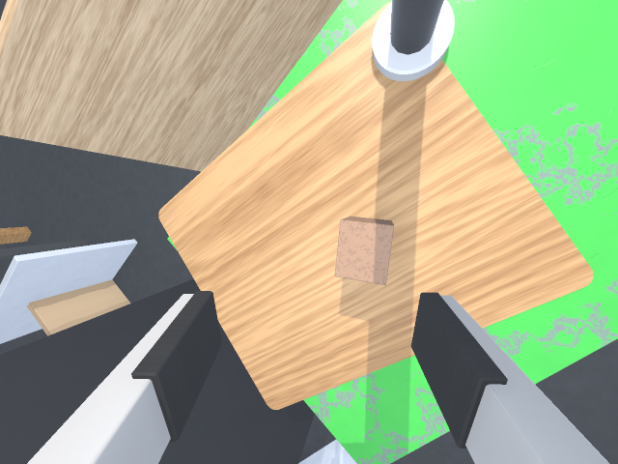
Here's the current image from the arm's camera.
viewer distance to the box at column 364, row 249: 26 centimetres
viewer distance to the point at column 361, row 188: 34 centimetres
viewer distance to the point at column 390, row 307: 34 centimetres
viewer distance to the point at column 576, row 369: 107 centimetres
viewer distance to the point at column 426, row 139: 31 centimetres
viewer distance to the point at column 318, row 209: 36 centimetres
